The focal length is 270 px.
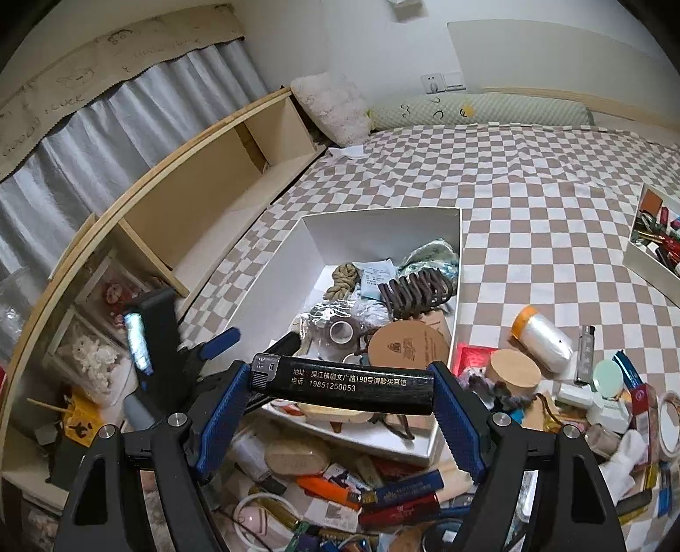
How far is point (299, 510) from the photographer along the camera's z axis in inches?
8.81

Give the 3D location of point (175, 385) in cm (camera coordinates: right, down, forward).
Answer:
(-11.6, 7.5, 15.2)

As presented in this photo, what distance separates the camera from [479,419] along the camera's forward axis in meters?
0.070

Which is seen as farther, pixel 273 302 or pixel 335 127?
pixel 335 127

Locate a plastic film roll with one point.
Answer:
(543, 334)

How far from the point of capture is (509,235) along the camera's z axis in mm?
403

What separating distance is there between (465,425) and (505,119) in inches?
40.48

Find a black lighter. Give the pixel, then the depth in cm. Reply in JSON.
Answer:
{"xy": [341, 384], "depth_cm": 10.3}

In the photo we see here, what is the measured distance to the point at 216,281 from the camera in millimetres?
601

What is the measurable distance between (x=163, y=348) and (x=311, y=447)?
18.4 centimetres

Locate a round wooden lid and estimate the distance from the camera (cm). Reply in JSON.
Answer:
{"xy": [512, 371], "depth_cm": 23.0}

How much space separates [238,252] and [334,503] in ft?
1.946

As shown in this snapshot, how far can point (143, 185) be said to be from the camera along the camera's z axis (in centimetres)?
45.0

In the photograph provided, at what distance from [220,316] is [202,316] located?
0.062m

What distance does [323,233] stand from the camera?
46.8 cm

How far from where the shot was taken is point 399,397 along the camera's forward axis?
0.322 ft

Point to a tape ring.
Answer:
(670, 417)

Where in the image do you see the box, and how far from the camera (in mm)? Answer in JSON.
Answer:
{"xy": [267, 294], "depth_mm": 385}

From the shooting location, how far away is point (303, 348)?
1.218 feet

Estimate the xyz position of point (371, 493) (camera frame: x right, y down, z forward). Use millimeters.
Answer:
(31, 210, 199)

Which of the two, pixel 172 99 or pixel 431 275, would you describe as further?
pixel 172 99

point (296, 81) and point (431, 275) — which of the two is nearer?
point (431, 275)
